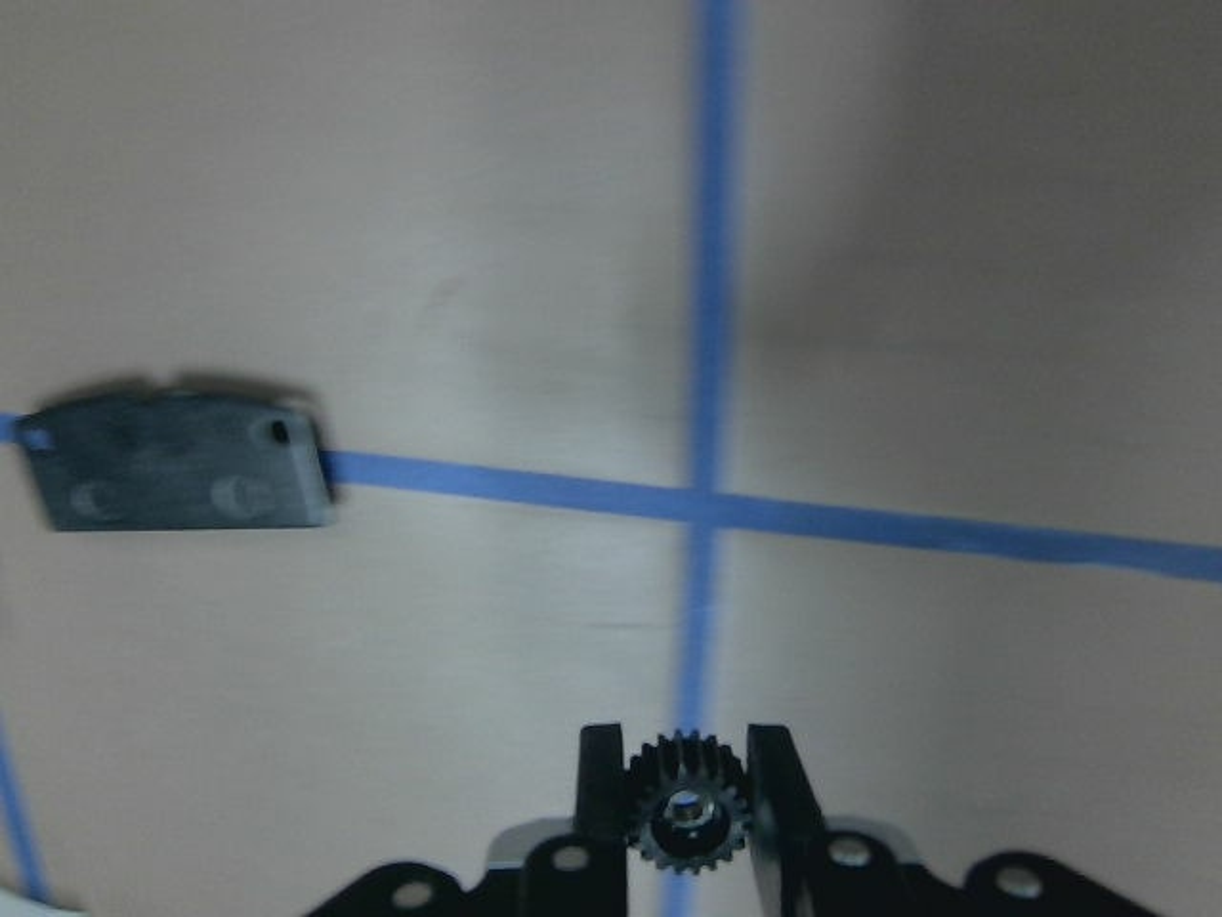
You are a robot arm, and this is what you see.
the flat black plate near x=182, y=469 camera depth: 25 cm
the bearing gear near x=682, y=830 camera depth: 12 cm
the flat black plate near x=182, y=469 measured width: 4 cm
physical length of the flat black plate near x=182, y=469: 8 cm
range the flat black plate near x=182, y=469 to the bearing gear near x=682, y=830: 19 cm
